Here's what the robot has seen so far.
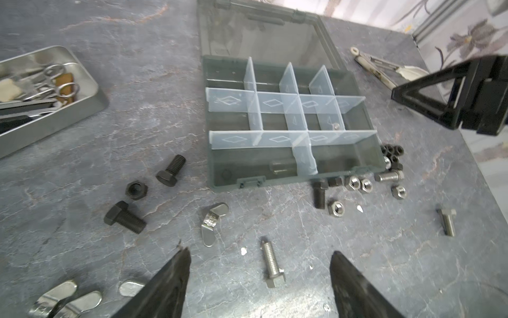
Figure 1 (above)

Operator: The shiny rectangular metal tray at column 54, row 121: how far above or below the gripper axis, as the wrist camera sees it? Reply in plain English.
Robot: Offset is 27 mm up.
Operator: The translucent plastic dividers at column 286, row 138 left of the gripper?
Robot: no
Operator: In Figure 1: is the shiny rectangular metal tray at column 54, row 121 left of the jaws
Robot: yes
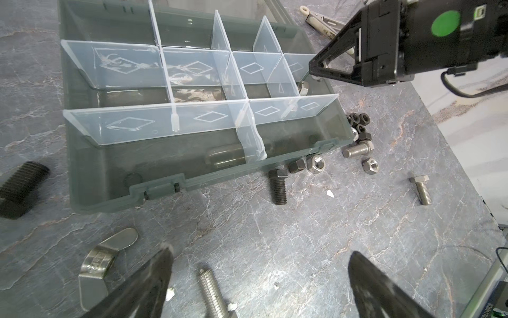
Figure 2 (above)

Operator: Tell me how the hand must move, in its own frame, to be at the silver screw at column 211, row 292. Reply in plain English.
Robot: Roughly 43 mm to the left, 89 mm down and 33 mm forward.
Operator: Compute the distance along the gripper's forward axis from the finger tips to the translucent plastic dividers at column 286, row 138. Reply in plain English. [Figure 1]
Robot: 203 mm along the approach axis.
